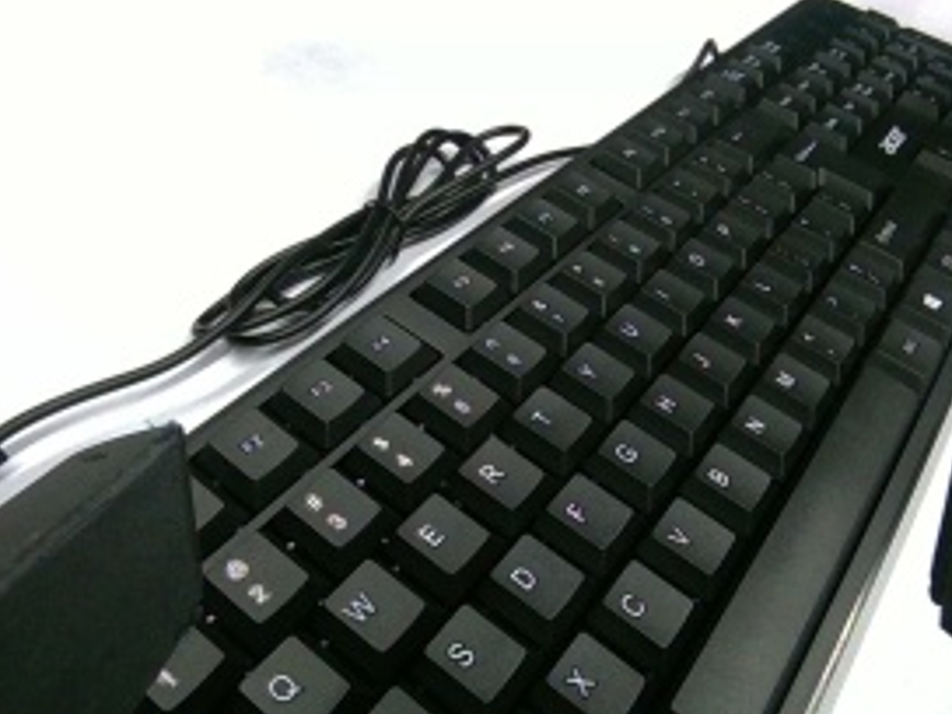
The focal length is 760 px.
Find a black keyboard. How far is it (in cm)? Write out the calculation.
Position in the image: (551, 498)
Opposite edges: (314, 344), (866, 584)
Size in pixels = sqrt((866 - 314)^2 + (584 - 344)^2) = 602 px
Physical size ≈ 13.1 cm
Distance from the camera = focal length * physical size / size in pixels = 760 * 13.1 / 602 = 16.5 cm
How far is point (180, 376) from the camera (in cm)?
18.7
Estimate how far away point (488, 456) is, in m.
0.158
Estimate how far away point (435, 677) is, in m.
0.130
